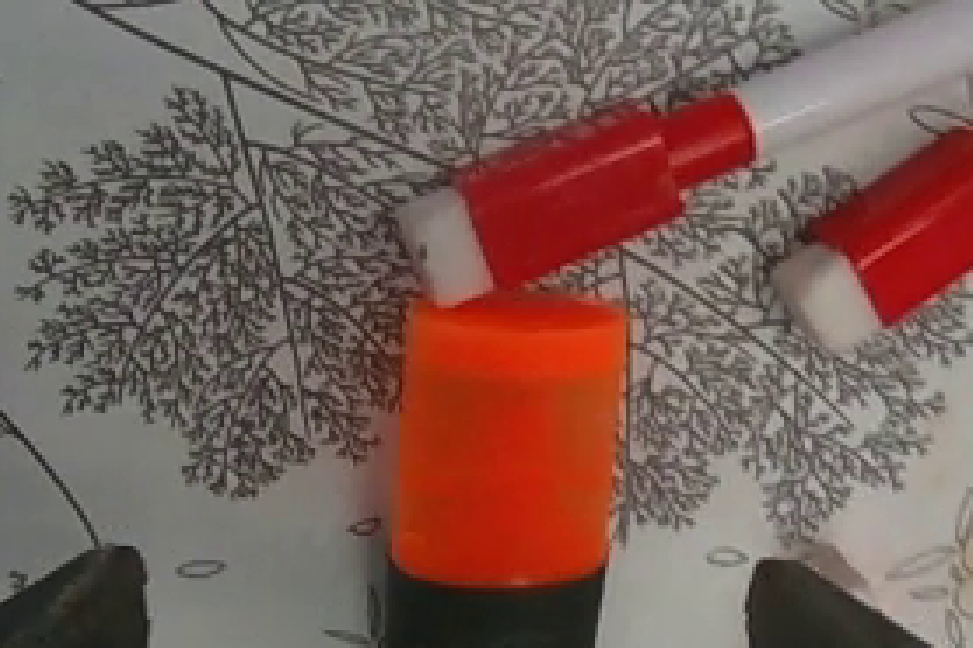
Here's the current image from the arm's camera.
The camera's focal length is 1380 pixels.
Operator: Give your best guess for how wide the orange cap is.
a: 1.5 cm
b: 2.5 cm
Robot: b
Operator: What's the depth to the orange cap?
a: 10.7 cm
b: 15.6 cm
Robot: b
